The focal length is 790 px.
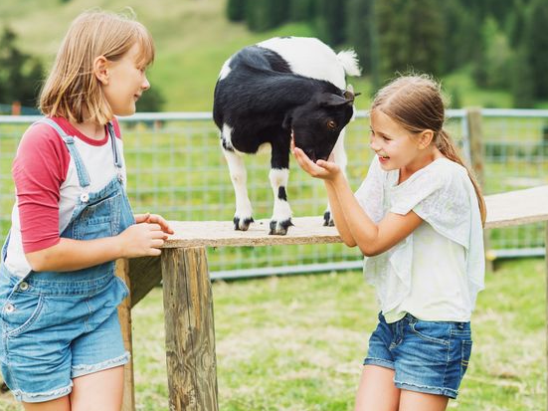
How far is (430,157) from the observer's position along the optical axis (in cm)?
256

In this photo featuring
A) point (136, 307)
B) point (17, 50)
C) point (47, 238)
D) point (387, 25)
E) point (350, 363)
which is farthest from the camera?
point (387, 25)

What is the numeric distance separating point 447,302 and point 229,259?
4334 mm

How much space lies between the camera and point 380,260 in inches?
104

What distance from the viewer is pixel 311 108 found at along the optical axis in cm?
251

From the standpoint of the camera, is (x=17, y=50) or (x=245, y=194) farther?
(x=17, y=50)

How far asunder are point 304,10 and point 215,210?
4388cm

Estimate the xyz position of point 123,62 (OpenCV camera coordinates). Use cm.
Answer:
(-43, -41, 227)

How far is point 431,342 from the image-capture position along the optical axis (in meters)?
2.44

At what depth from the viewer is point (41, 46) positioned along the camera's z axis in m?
43.1

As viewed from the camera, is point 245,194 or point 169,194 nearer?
point 245,194

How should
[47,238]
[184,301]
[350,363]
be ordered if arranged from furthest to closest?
1. [350,363]
2. [184,301]
3. [47,238]

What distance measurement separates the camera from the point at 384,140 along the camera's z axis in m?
2.45

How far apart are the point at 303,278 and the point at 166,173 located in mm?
1626

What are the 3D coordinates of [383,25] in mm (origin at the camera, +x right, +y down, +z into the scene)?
(5499, -9048, 39374)

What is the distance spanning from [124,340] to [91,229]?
27.5 inches

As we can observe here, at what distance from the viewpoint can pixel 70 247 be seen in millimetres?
2174

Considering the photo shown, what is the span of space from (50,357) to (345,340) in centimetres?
309

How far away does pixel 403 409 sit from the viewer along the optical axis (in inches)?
98.1

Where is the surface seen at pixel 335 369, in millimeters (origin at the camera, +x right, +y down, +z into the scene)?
(358, 952, 4563)

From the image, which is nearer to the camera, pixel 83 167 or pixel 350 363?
pixel 83 167

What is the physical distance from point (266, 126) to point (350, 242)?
1.57ft

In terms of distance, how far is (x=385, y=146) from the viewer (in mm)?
2441
